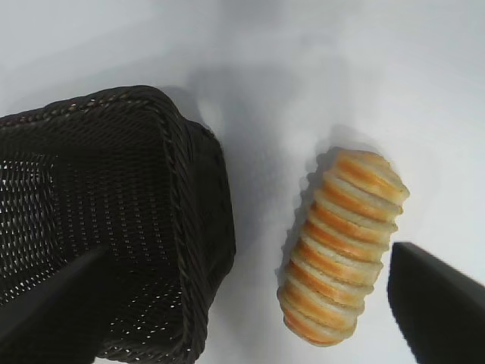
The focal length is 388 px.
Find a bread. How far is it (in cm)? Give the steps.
Pixel: (341, 245)
Edges: (304, 340), (377, 154)
Span in pixels = √((377 − 304)² + (340 − 154)²) = 200 px
Real span ≈ 14.0 cm
Distance = focal length × real span ÷ span in pixels = 388 × 14.0 ÷ 200 = 27.2 cm
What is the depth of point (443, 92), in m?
0.271
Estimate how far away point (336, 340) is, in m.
0.264
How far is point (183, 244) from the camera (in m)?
0.243
